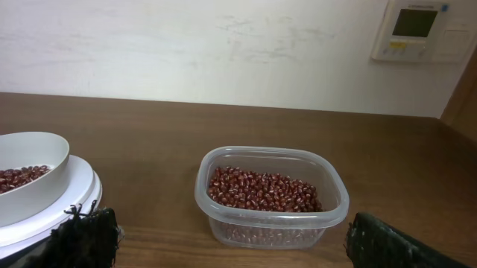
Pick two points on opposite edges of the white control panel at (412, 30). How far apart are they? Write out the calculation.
True size ≈ 14.7 cm
Edges: (380, 28), (443, 33)
Apparent size = √((443 - 380)² + (33 - 28)²) = 63 px
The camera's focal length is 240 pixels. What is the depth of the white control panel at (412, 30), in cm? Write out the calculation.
Distance = focal length × true size / apparent size = 240 × 14.7 / 63 = 56.0 cm
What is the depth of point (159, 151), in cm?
42.9
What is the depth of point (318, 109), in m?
0.640
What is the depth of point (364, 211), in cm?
33.4
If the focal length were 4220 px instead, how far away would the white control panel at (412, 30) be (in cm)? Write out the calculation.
Distance = focal length × true size / apparent size = 4220 × 14.7 / 63 = 984.7 cm
